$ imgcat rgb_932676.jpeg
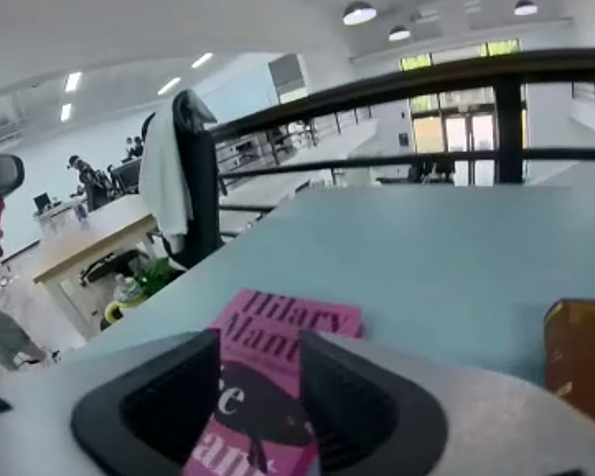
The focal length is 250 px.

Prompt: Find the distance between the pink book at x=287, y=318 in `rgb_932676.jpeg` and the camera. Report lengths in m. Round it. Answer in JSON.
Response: {"value_m": 0.3}

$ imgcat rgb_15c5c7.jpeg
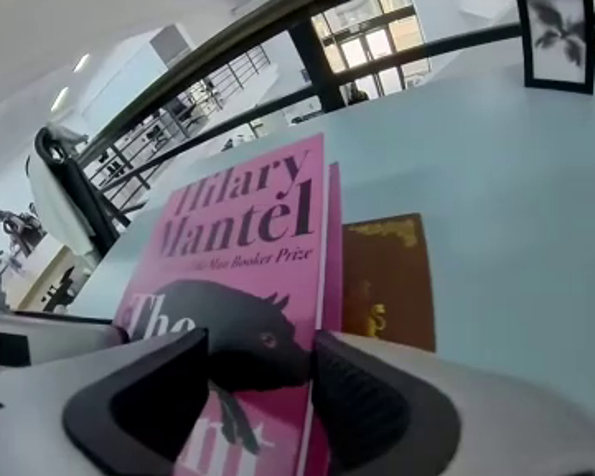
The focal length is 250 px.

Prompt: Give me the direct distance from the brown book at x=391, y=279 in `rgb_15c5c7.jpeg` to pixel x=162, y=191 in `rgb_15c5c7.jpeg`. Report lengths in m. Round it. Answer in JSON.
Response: {"value_m": 0.7}

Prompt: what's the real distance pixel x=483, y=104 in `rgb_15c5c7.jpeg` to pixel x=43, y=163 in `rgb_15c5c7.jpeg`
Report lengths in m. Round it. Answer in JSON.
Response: {"value_m": 1.2}

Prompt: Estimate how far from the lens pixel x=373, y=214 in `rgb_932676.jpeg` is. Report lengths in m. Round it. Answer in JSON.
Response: {"value_m": 0.5}

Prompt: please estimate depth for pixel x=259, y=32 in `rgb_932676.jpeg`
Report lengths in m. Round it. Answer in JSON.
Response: {"value_m": 3.4}

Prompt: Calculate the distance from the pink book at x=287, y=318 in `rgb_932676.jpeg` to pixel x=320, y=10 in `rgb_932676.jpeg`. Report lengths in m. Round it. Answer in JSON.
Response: {"value_m": 6.7}

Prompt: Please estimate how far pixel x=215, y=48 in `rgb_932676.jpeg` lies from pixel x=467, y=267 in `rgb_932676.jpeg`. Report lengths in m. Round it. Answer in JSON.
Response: {"value_m": 4.0}

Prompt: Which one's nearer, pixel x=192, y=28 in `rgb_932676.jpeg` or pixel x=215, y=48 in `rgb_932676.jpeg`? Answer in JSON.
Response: {"value": "pixel x=192, y=28 in `rgb_932676.jpeg`"}

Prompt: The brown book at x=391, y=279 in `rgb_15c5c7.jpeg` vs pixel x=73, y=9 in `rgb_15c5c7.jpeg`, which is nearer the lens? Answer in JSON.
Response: {"value": "brown book at x=391, y=279 in `rgb_15c5c7.jpeg`"}

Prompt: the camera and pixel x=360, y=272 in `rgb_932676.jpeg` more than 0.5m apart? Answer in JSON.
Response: {"value": false}

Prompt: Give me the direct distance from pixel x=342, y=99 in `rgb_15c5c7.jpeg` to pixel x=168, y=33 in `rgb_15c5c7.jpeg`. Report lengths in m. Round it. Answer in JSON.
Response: {"value_m": 5.9}

